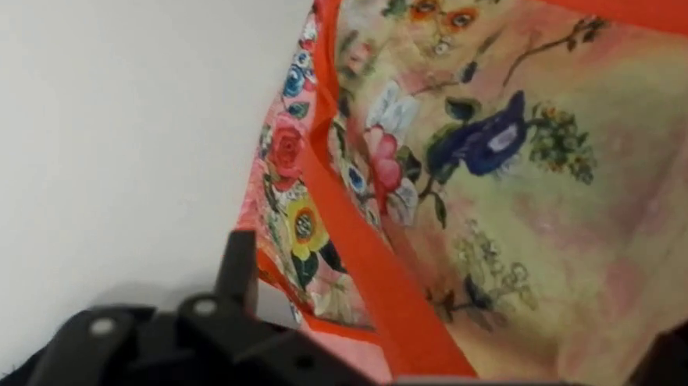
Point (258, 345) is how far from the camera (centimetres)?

That's 9.7 cm.

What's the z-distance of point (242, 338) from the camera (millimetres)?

102 mm, roughly.

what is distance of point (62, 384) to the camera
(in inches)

Depth: 3.5 in.

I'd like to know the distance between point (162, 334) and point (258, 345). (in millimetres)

They're about 27 mm apart.

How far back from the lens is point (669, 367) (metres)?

It's 0.095 m away.

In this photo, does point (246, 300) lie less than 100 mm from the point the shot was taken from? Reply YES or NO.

NO

